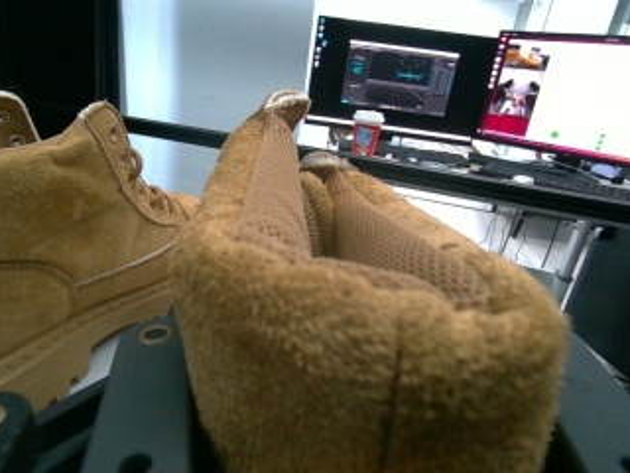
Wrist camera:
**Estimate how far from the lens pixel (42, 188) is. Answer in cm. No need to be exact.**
16 centimeters.

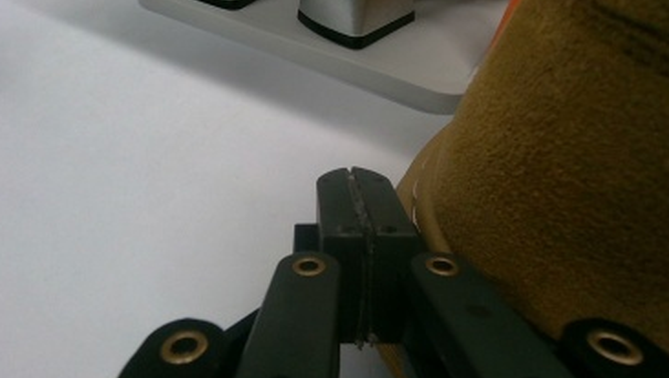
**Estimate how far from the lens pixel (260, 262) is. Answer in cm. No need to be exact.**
14 centimeters.

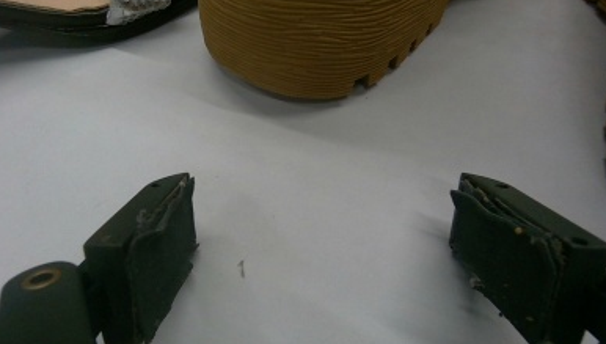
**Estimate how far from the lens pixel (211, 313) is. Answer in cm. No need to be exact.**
9 centimeters.

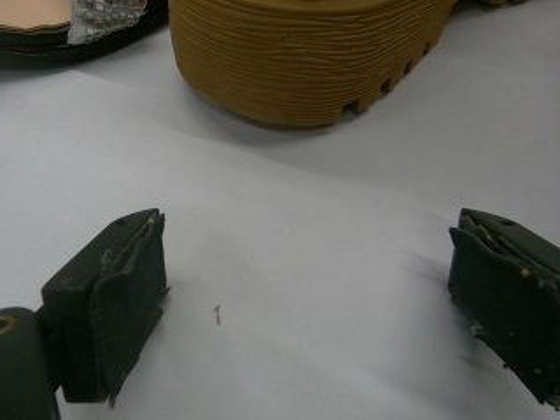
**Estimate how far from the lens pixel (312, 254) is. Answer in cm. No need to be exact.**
11 centimeters.

